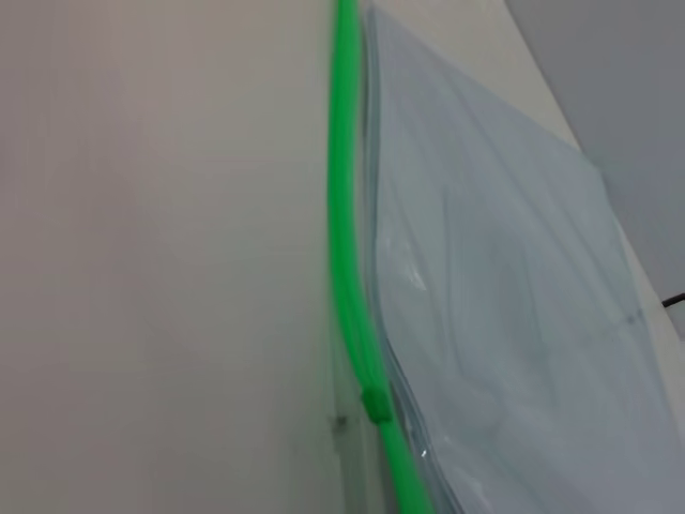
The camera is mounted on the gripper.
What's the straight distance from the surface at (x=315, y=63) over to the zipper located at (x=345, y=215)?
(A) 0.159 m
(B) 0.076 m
B
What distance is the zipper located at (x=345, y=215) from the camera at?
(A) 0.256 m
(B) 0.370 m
A
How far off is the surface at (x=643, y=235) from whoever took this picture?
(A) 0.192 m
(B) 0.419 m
B
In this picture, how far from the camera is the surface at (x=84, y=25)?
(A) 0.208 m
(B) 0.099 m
A
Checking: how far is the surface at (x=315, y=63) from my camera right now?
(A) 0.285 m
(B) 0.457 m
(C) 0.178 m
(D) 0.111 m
A
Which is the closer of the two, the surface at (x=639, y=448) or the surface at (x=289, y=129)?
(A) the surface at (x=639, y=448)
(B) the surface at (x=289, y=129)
B
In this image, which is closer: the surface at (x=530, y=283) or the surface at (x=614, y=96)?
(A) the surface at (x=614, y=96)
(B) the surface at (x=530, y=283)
B
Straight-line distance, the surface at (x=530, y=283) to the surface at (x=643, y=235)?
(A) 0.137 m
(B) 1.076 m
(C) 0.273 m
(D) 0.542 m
A
